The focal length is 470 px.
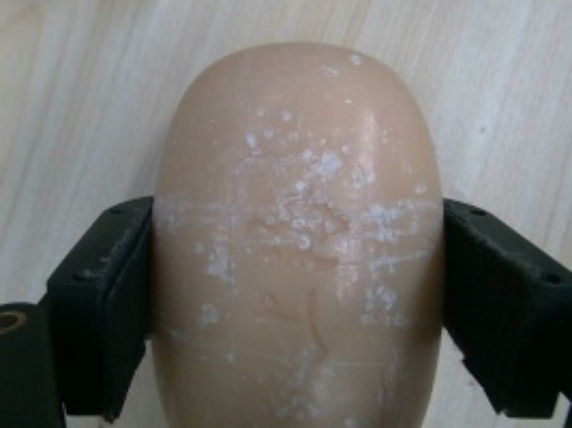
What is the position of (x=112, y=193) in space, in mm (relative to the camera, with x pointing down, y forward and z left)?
(-5, 122, 47)

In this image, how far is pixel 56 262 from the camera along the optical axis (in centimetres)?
12.1

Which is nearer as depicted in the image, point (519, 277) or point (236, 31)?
point (519, 277)

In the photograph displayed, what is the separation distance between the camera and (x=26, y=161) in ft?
0.398

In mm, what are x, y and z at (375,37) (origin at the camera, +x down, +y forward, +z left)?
(-48, 127, -24)

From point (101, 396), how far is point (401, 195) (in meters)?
0.057

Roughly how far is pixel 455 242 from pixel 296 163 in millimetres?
34

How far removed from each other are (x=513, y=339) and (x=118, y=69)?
11.1cm

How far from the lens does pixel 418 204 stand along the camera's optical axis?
83 mm

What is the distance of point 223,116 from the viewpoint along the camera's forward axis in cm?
7.9

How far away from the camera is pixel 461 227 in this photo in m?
0.086

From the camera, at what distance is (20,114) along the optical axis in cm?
12.2

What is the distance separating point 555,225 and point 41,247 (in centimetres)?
13.7

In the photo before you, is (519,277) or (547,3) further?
(547,3)

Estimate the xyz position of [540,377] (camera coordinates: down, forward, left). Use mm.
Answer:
(24, 73, -38)

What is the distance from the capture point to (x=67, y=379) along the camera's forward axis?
0.067 m

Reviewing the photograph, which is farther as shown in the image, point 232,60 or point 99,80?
point 99,80

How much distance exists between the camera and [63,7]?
12.3 centimetres

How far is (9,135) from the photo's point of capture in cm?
12.1
